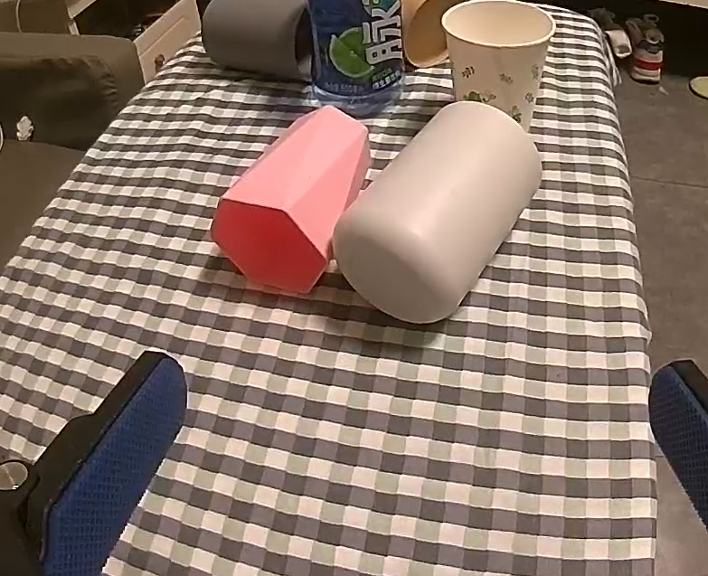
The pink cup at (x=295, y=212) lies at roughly twenty-six centimetres from the camera.
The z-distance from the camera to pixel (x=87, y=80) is sixty-eight centimetres.
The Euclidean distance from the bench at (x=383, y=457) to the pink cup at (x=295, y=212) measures twelve centimetres.
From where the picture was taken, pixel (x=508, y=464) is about twenty-three centimetres away.
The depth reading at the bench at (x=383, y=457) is twenty-four centimetres.
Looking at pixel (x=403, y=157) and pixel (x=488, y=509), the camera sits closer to pixel (x=488, y=509).
